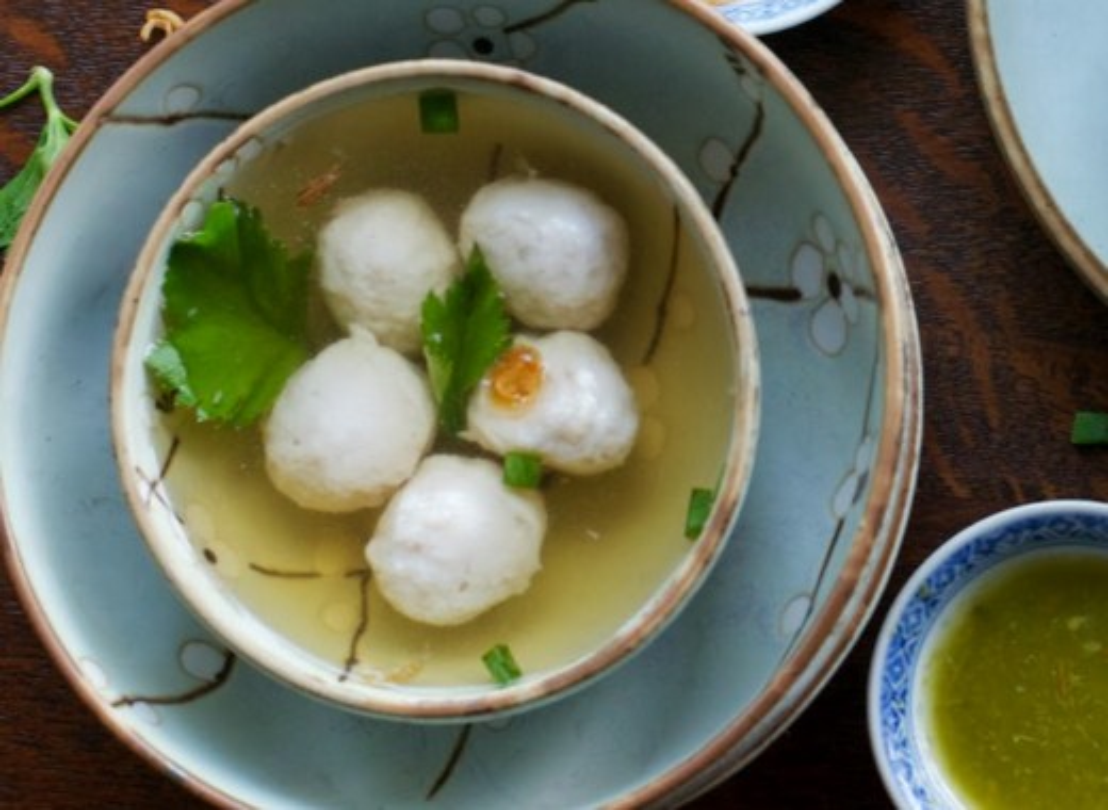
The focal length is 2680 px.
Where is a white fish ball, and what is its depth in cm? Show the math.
Position in the image: (348, 427)
Edge pixels: (290, 497), (405, 359)
Size in pixels = √((405 − 290)² + (497 − 359)²) = 180 px
Real size ≈ 3.7 cm
Distance from the camera = focal length × real size / size in pixels = 2680 × 3.7 / 180 = 55.1 cm
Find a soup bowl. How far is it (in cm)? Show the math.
Position in the image: (418, 565)
Edge pixels: (380, 67), (482, 713)
Size in pixels = √((482 − 380)² + (713 − 67)²) = 654 px
Real size ≈ 13.3 cm
Distance from the camera = focal length × real size / size in pixels = 2680 × 13.3 / 654 = 54.5 cm
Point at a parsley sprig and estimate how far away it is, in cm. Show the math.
Position in the image: (231, 318)
Edge pixels: (220, 420), (241, 203)
Size in pixels = √((241 − 220)² + (420 − 203)²) = 218 px
Real size ≈ 4.4 cm
Distance from the camera = focal length × real size / size in pixels = 2680 × 4.4 / 218 = 54.1 cm
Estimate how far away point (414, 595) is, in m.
0.539
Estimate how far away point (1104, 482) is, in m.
0.572
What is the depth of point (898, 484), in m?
0.512
